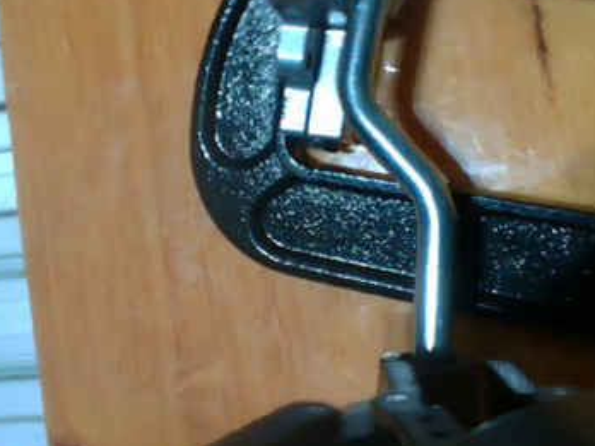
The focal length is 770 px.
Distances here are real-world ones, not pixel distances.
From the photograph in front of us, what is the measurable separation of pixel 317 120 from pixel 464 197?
0.202 ft

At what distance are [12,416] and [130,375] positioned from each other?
63 mm

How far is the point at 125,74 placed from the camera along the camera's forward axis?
0.32 m

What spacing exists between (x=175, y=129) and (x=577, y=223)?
161 mm

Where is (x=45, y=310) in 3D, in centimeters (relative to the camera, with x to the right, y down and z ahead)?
(-10.9, 3.8, 33.9)

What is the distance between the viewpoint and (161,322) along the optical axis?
0.33 m

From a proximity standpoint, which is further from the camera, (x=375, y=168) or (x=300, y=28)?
(x=375, y=168)

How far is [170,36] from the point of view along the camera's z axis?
1.036ft

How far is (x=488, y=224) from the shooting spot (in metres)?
0.28

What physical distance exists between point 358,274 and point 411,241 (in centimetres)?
2.4

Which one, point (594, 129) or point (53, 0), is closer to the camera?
point (594, 129)

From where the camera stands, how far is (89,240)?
13.03 inches

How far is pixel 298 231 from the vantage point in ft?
0.97

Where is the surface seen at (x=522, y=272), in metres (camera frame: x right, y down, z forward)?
(0.081, 0.018, 0.276)

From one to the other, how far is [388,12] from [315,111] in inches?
1.76

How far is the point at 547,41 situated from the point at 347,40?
8.2cm

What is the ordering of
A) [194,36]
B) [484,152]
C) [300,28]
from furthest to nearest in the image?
[194,36]
[484,152]
[300,28]

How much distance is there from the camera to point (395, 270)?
28.9cm

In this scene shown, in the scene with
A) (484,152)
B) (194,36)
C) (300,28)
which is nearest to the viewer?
(300,28)

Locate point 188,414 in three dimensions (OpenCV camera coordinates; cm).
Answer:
(-4.5, 8.0, 32.5)

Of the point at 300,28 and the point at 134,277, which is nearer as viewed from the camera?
the point at 300,28

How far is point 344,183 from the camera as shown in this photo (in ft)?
0.95

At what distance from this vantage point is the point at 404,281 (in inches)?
11.35
